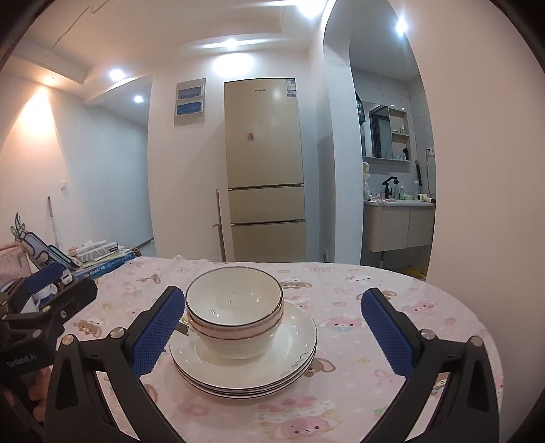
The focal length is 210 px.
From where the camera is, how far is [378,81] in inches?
67.38

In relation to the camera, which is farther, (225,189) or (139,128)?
(139,128)

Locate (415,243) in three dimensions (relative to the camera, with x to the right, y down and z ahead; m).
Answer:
(1.342, 0.144, 1.613)

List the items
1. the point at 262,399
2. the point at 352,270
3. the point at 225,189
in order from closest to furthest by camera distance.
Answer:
1. the point at 262,399
2. the point at 352,270
3. the point at 225,189

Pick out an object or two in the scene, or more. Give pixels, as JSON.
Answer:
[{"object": "table", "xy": [344, 402]}]

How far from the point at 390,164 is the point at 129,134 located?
13.019 feet

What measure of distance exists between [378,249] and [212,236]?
1.495m

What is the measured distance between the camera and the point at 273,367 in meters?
0.216

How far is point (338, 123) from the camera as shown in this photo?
1.395 m

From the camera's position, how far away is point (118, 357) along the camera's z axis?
0.153 ft

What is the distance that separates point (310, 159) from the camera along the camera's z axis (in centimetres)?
186.6

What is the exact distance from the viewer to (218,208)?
168.9cm

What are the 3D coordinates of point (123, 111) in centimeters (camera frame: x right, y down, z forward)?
(-237.7, -186.3, 233.2)

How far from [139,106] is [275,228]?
297.3 cm

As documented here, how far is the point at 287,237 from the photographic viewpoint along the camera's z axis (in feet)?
4.819

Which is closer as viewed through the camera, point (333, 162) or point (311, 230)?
point (333, 162)

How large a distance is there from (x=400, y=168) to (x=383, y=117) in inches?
22.81

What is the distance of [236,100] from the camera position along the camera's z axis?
49.97 inches
